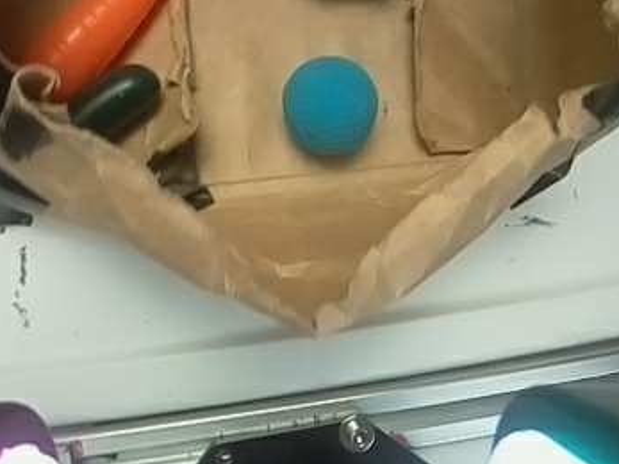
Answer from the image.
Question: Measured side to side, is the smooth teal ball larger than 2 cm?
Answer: Yep.

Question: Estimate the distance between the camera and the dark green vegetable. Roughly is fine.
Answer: About 25 cm.

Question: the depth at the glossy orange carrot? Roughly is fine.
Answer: About 25 cm.

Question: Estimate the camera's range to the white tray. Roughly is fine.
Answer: About 27 cm.

